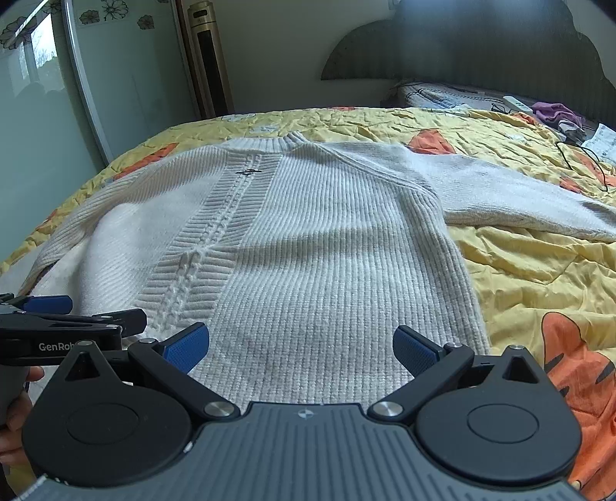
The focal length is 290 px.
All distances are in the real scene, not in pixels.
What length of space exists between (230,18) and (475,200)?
156.5cm

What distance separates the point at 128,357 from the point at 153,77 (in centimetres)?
149.1

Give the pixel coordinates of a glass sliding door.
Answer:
[39, 116]

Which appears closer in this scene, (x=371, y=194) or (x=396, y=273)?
(x=396, y=273)

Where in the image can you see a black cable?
(596, 161)

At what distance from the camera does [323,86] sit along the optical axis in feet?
4.29

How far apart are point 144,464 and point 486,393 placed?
76mm

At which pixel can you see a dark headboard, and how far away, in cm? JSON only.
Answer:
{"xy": [481, 50], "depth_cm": 95.6}

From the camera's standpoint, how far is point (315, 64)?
4.056 ft

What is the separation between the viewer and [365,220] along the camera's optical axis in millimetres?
277

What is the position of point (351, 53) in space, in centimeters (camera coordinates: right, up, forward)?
(24.1, 102.0, 115.7)

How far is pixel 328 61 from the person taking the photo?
1209 mm

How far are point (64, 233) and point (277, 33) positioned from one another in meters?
1.42

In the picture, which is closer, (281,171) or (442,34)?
(281,171)

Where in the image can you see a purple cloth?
(556, 112)

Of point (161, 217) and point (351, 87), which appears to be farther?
point (351, 87)

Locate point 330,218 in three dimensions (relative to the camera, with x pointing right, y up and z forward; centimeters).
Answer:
(2.7, 4.0, 28.8)

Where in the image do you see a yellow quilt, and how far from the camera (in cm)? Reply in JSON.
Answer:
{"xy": [539, 270], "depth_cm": 19.8}

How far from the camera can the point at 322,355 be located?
0.577ft

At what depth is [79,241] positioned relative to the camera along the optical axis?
0.32 metres

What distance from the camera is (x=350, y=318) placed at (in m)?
0.19

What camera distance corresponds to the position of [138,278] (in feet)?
0.82
